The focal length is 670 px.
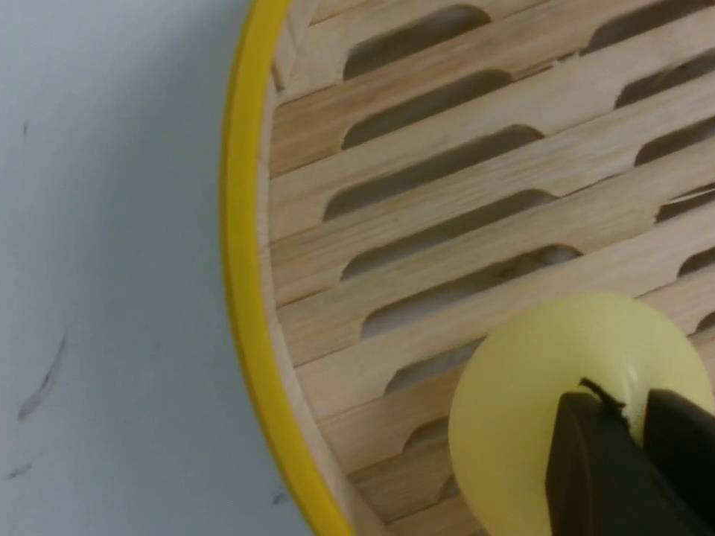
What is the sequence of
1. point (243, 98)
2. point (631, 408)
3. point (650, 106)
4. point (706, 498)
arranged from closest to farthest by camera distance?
point (706, 498), point (631, 408), point (243, 98), point (650, 106)

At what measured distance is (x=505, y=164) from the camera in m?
0.153

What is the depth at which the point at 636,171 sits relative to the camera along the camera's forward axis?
154 mm

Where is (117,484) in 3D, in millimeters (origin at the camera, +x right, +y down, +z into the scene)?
(-65, 58, 181)

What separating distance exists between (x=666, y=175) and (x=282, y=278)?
90mm

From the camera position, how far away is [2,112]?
7.07 inches

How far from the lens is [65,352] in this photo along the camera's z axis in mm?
181

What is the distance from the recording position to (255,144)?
0.440 feet

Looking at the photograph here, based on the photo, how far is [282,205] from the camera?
0.490 ft

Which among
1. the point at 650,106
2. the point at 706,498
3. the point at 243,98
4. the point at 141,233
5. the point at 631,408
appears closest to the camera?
the point at 706,498

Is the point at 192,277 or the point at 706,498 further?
the point at 192,277

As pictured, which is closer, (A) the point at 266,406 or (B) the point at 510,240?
(A) the point at 266,406

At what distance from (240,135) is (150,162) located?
0.058 meters

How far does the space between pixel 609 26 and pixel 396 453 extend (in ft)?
0.356

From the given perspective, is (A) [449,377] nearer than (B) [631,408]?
No

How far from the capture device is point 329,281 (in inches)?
5.90

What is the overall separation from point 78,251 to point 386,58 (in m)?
0.096

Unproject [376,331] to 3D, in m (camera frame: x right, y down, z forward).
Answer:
(0.004, 0.014, 0.152)

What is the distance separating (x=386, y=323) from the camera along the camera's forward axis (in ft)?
0.500

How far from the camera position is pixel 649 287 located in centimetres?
15.5

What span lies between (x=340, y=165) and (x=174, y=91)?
6.0 cm

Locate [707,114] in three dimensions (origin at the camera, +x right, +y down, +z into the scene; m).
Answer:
(0.080, -0.035, 0.155)
